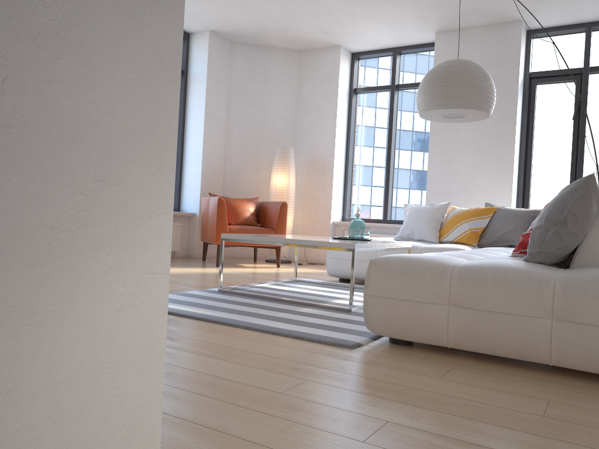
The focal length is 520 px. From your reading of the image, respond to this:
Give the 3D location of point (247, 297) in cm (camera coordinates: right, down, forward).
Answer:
(-36, 51, 365)

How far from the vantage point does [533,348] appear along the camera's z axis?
6.94 feet

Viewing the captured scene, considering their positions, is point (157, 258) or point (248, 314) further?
point (248, 314)

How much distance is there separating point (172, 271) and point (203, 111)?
8.39ft

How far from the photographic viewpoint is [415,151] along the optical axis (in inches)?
275

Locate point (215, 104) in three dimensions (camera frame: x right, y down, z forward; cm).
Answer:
(-113, -161, 697)

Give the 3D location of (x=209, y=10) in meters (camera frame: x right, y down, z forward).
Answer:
(-1.06, -2.53, 6.14)

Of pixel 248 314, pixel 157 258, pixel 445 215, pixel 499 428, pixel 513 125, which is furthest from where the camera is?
pixel 513 125

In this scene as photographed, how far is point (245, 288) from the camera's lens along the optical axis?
4.10 metres

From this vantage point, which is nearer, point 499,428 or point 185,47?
point 499,428

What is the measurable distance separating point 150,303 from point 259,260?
6379 millimetres

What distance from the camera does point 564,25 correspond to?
5.98 metres

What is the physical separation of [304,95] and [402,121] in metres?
1.42

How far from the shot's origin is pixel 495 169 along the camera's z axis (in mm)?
6008

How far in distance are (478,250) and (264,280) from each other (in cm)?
198

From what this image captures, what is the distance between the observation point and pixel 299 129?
739cm

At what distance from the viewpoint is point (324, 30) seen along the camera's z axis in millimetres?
6551

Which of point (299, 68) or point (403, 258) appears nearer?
point (403, 258)

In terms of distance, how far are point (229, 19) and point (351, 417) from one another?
230 inches

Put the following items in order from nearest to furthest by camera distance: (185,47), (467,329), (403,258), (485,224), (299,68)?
(467,329) → (403,258) → (485,224) → (185,47) → (299,68)

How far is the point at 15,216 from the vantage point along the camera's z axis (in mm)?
592

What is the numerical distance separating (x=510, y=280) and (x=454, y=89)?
2043mm

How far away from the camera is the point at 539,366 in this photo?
2245 mm
